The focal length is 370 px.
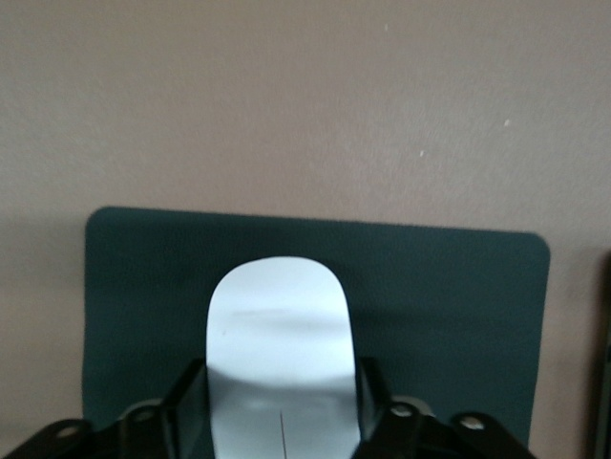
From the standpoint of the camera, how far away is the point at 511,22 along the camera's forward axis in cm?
15.1

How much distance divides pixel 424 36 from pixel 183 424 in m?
0.175

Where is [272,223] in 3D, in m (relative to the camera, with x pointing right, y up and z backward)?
(-0.015, 0.004, -0.160)

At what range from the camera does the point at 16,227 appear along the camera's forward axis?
15.8 centimetres

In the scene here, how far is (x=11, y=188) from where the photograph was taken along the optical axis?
0.156 metres

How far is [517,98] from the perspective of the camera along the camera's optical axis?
0.155 metres

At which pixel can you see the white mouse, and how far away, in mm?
[280,335], 146 mm

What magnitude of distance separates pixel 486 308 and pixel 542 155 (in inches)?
2.78

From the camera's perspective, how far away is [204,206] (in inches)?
6.23

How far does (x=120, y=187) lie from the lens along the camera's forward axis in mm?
156

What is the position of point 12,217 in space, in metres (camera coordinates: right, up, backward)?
(-0.127, 0.007, -0.157)

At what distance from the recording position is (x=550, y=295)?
164mm

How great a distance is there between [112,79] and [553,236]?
20.0 centimetres

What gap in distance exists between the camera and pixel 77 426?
0.349ft

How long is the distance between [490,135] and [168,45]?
0.457 ft

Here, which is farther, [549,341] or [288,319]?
[549,341]

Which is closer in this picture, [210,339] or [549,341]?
[210,339]
